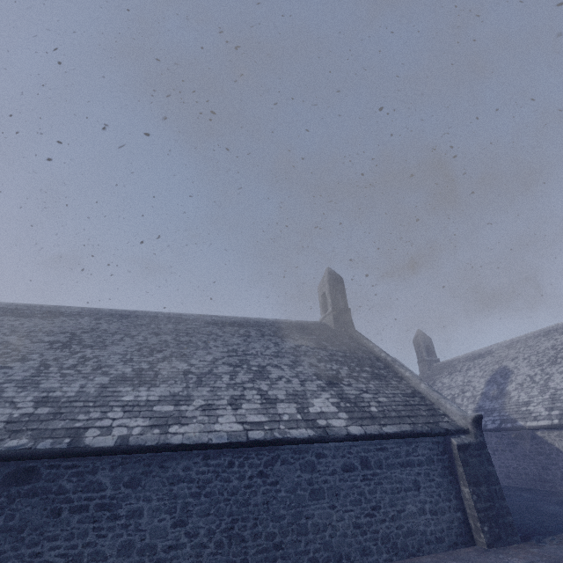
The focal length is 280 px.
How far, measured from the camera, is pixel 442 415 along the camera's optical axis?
9.95 metres

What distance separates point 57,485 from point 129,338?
626 centimetres

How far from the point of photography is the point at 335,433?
821cm

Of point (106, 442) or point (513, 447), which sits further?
point (513, 447)

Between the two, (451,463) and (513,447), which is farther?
(513,447)

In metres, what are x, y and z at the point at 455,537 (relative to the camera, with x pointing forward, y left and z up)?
(7.87, -4.86, -7.17)

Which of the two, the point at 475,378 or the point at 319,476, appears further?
the point at 475,378

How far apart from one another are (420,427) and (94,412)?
31.9 feet

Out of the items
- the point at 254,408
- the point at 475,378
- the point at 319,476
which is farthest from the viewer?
the point at 475,378

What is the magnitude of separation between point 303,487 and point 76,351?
9035 mm

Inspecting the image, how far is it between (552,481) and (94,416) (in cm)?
2080

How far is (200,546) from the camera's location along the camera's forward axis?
634 centimetres

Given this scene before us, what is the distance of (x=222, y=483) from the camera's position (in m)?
7.01

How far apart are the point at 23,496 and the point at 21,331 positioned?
7.68 m

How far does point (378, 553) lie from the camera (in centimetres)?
720

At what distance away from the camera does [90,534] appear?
19.6 feet

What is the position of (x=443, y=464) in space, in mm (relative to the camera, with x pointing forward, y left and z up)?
(8781, -5063, -5722)

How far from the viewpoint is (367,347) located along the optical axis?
14664mm

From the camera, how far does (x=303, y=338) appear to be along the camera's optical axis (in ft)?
47.8

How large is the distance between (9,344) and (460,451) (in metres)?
15.7

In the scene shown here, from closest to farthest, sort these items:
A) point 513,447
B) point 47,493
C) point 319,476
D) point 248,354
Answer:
point 47,493, point 319,476, point 248,354, point 513,447

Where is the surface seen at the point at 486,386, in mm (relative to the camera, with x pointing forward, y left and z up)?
(20422, -14902, -7626)

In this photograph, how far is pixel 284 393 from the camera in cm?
972
